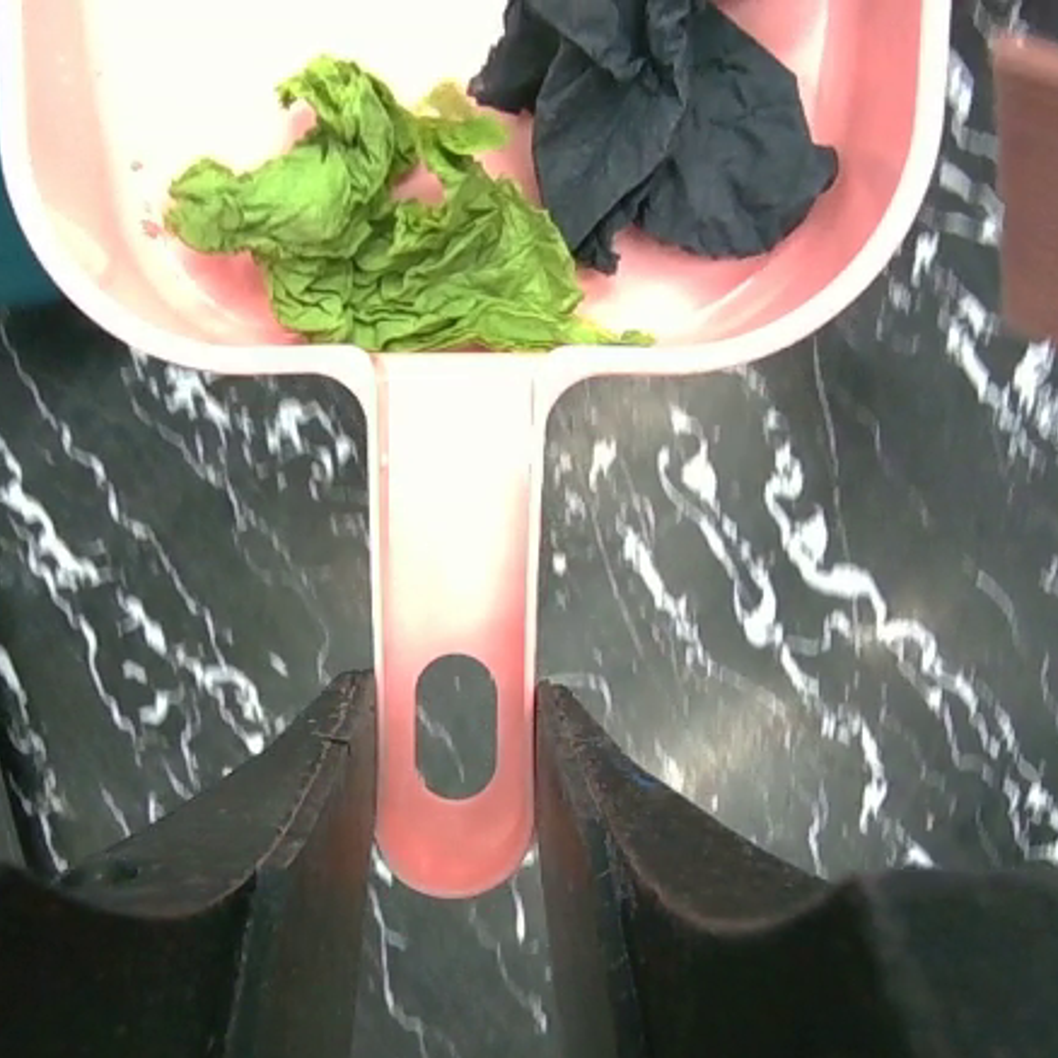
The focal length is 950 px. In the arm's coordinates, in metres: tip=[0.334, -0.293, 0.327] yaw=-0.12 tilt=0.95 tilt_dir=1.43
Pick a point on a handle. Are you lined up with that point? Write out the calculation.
Handle: pixel (455, 436)
Where the gripper would land if lowered vertically: (443, 673)
Offset right in the picture ≈ -0.001 m
Offset up in the picture ≈ 0.038 m
Picture right, in the arm's axes = (cos(yaw), sin(yaw)) = (cos(-0.12), sin(-0.12)) = (0.993, -0.120)
Picture up, in the arm's axes = (-sin(yaw), cos(yaw)) = (0.120, 0.993)
Move = offset right × picture right + offset up × picture up = -0.001 × (0.993, -0.120) + 0.038 × (0.120, 0.993) = (0.004, 0.038) m
Target = tip + move = (0.334, -0.293) + (0.004, 0.038) = (0.338, -0.255) m
Length of the move = √(0.004² + 0.038²) = 0.038 m
Lined up (within 0.02 m)? 0.038 ≥ 0.02, so no
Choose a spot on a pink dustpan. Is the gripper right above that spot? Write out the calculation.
Pink dustpan: pixel (117, 95)
Where the gripper would land if lowered vertically: (443, 673)
Offset right in the picture ≈ -0.057 m
Offset up in the picture ≈ 0.099 m
Picture right, in the arm's axes = (cos(yaw), sin(yaw)) = (cos(-0.12), sin(-0.12)) = (0.993, -0.120)
Picture up, in the arm's axes = (-sin(yaw), cos(yaw)) = (0.120, 0.993)
Move = offset right × picture right + offset up × picture up = -0.057 × (0.993, -0.120) + 0.099 × (0.120, 0.993) = (-0.045, 0.105) m
Target = tip + move = (0.334, -0.293) + (-0.045, 0.105) = (0.289, -0.188) m
Length of the move = √((-0.045)² + 0.105²) = 0.114 m
Lined up (within 0.02 m)? 0.114 ≥ 0.02, so no
